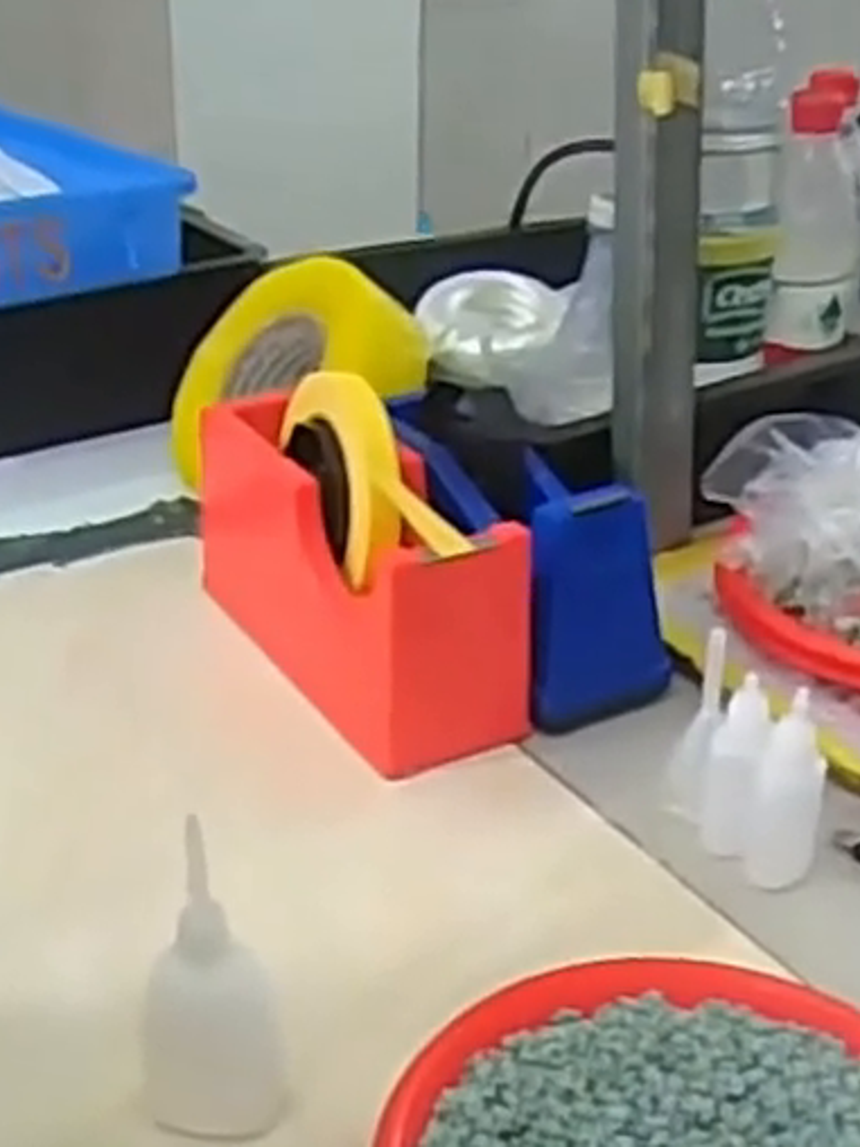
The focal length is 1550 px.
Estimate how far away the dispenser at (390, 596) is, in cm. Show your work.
Opposite edges: (215, 405), (527, 735)
Real span ≈ 21.0 cm
Span in the image = √((527 - 215)² + (735 - 405)²) = 454 px
Distance = focal length × real span / span in the image = 1550 × 21.0 / 454 = 71.7 cm
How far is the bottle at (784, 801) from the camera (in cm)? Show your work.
Opposite edges: (807, 688), (772, 890)
Real span ≈ 7.7 cm
Span in the image = √((807 - 772)² + (890 - 688)²) = 205 px
Distance = focal length × real span / span in the image = 1550 × 7.7 / 205 = 58.2 cm
